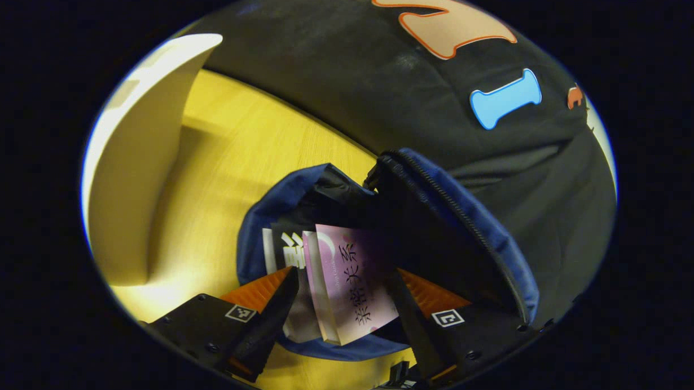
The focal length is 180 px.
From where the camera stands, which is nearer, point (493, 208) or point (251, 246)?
point (251, 246)

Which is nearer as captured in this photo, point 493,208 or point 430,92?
point 430,92

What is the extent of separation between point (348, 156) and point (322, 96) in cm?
17.7

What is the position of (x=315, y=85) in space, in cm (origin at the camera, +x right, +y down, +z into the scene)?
(-6.6, -25.9, 30.7)

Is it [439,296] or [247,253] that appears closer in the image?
[439,296]

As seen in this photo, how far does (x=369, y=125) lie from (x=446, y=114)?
19.6cm

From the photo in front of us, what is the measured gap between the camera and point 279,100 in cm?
34.8

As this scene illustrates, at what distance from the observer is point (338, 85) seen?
1.014 feet

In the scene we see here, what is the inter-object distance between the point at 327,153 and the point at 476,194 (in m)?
0.684

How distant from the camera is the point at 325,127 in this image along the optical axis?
1.367 feet

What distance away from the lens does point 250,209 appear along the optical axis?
6.87 inches

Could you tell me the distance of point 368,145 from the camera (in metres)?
0.485

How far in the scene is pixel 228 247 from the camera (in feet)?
0.547

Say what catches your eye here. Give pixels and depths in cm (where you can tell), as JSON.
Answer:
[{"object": "yellow table", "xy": [224, 162], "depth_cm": 21.1}, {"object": "black book", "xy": [286, 243], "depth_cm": 17.6}, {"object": "purple book", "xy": [354, 280]}]

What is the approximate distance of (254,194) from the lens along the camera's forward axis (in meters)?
0.225

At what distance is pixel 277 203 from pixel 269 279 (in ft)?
0.334

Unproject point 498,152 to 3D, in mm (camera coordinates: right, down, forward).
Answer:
(509, -167, 434)

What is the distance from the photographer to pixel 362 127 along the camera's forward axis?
42.1 cm
